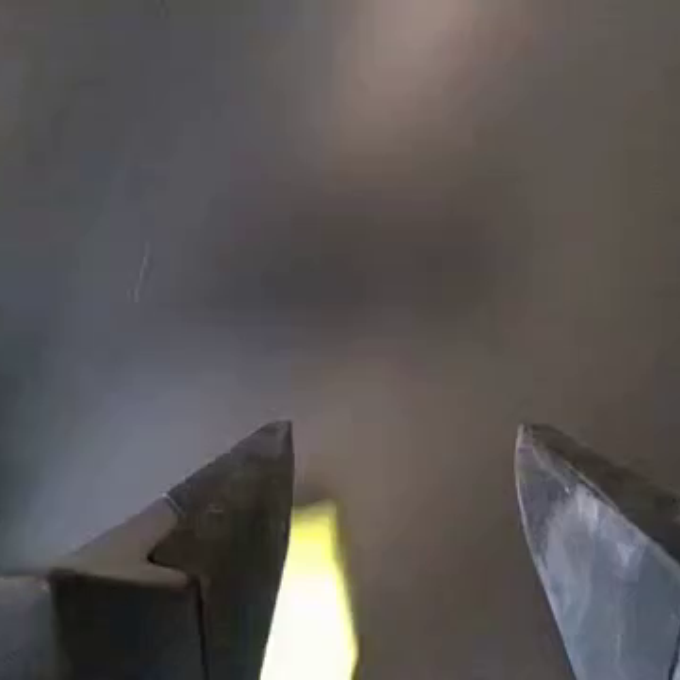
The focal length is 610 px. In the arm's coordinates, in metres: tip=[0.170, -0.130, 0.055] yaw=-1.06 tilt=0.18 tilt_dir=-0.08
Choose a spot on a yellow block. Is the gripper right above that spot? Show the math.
Yellow block: at (316, 603)
Going straight down, the gripper lands at: (367, 363)
Offset right in the picture ≈ -0.017 m
Offset up in the picture ≈ -0.079 m
Picture right, in the arm's axes = (cos(yaw), sin(yaw)) = (cos(-1.06), sin(-1.06)) = (0.489, -0.872)
Picture up, in the arm's axes = (-sin(yaw), cos(yaw)) = (0.872, 0.489)
Move = offset right · picture right + offset up · picture up = -0.017 · (0.489, -0.872) + (-0.079) · (0.872, 0.489) = (-0.077, -0.024) m
Target = tip + move = (0.170, -0.130) + (-0.077, -0.024) = (0.093, -0.154) m
Length of the move = √((-0.077)² + (-0.024)²) = 0.081 m
Lined up (within 0.02 m)? 0.081 ≥ 0.02, so no
